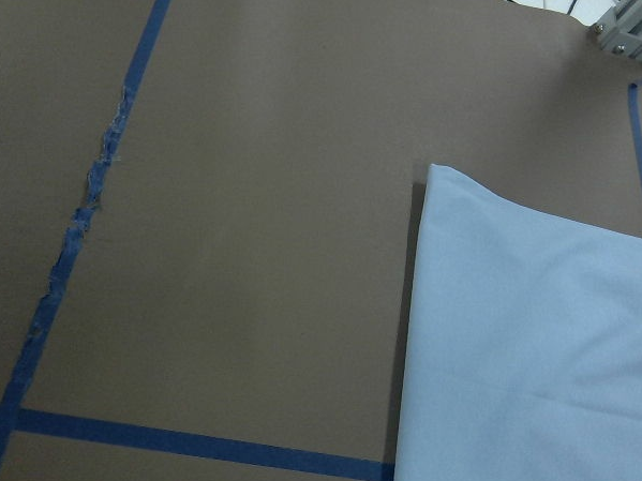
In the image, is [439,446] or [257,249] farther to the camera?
[257,249]

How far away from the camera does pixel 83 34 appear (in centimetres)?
33.1

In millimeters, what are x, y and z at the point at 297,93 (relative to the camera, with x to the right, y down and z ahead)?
(-17, -104, 355)

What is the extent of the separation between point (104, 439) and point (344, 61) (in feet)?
0.97

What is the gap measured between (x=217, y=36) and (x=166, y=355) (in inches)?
8.94

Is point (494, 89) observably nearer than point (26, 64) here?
No

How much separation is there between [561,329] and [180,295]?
24.1cm

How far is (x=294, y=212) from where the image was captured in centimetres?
31.6

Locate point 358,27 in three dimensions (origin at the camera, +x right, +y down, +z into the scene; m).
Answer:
(0.030, -0.169, 0.396)

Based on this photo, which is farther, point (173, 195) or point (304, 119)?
point (304, 119)

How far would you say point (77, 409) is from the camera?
24.4cm

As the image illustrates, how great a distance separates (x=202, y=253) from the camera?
0.29 m

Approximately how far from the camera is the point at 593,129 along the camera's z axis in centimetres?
41.5

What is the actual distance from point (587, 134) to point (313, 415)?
0.32 metres

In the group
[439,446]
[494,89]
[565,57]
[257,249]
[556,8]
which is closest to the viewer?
[439,446]

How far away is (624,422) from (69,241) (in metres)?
0.35

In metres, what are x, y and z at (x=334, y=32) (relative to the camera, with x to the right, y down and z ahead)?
(0.011, -0.162, 0.388)

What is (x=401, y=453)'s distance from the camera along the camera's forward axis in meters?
0.27

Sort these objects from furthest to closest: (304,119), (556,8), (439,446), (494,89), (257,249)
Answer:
(556,8) > (494,89) > (304,119) > (257,249) > (439,446)

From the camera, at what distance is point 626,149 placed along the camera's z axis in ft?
1.36

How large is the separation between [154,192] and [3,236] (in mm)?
82

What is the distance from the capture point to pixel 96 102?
31.3cm

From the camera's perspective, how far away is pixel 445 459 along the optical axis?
0.890ft
